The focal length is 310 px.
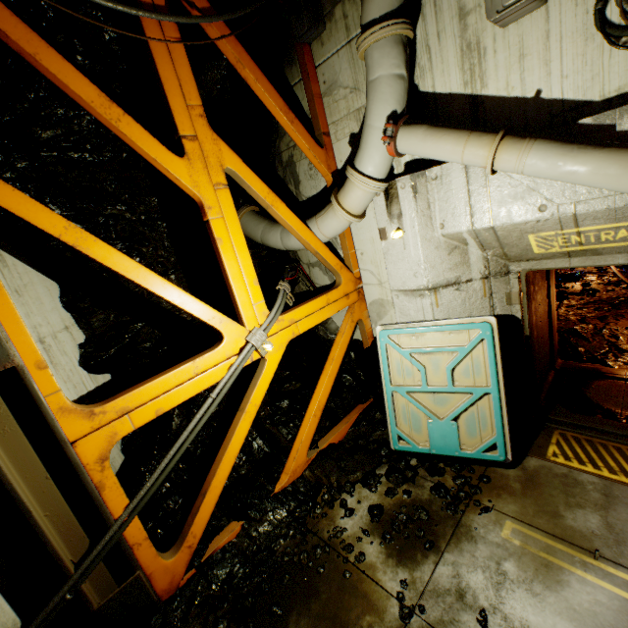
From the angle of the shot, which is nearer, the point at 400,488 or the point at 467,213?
the point at 467,213

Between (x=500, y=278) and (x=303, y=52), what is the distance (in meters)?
4.41

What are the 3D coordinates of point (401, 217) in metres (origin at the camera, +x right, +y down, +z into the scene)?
(1.22, -1.34, 4.36)

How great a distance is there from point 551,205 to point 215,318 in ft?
13.0

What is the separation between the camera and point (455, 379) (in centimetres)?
438

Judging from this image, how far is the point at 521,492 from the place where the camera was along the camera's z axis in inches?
155

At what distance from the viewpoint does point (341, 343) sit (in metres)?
5.51

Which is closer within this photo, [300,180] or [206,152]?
[206,152]

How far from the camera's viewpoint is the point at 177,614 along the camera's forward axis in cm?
349

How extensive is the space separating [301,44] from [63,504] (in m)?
6.50

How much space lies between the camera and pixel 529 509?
3707 millimetres

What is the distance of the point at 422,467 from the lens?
4641 millimetres

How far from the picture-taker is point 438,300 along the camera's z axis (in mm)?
4539

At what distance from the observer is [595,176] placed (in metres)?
2.76

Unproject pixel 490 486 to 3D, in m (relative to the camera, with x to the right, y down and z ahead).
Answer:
(2.31, 2.25, 4.11)

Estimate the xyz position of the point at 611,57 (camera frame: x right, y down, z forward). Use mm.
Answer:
(2693, -2321, 2840)

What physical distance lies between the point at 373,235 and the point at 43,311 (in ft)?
15.7

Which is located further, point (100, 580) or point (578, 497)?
point (578, 497)

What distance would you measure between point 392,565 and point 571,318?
683cm

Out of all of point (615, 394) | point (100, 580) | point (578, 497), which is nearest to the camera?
point (100, 580)

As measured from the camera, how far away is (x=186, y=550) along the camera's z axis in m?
3.74

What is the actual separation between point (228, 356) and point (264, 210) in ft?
11.3

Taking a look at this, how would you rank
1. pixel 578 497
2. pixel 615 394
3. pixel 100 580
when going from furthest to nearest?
pixel 615 394 > pixel 578 497 > pixel 100 580
